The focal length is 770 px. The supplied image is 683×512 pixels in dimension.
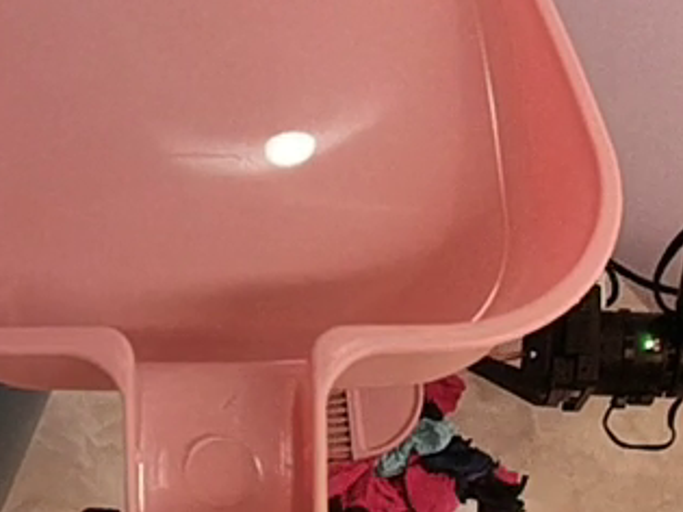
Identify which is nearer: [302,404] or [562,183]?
[302,404]

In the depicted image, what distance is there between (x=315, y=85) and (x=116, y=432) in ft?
1.225

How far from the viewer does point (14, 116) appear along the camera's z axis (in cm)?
14.3

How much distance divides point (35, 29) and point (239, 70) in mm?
46

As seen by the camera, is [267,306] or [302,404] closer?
[302,404]

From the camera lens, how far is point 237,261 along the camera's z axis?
0.472 feet

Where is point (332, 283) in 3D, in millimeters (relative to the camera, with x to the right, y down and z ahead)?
(-2, 5, 145)

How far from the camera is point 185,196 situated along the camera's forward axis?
0.146 m

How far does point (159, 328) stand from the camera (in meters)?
0.137

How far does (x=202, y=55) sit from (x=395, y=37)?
0.140ft

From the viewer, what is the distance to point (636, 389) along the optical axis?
470mm

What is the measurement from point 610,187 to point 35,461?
1.327 feet

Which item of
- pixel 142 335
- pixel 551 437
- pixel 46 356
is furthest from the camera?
pixel 551 437

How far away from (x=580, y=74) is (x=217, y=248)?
0.252 ft

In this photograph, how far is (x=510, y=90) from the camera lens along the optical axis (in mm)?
157

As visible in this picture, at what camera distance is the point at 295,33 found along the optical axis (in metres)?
0.161

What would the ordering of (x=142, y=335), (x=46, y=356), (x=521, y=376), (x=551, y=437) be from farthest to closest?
(x=551, y=437), (x=521, y=376), (x=142, y=335), (x=46, y=356)

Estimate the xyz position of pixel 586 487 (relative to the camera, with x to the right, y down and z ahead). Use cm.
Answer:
(21.2, 19.8, 61.8)

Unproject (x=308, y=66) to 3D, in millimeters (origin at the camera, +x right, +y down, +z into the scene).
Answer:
(-7, -40, 159)

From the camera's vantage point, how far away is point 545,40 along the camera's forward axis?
0.146 metres

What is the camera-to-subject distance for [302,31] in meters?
0.161

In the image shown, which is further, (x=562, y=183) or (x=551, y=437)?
(x=551, y=437)

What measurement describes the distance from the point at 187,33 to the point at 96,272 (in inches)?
2.19
